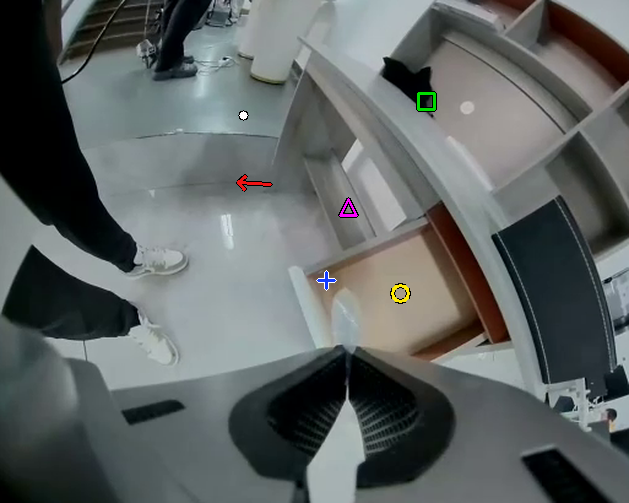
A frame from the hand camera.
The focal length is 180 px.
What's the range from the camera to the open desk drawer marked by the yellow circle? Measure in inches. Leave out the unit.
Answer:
10.3
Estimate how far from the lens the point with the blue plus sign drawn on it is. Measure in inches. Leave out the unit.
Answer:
11.7
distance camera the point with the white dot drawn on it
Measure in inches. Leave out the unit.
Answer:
30.4
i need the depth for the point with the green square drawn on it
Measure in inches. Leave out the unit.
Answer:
19.2
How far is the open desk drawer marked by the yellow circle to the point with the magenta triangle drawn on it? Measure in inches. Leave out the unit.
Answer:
20.9
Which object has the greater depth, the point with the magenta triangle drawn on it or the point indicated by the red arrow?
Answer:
point indicated by the red arrow
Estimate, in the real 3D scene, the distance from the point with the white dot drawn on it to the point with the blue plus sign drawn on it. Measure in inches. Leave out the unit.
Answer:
36.1
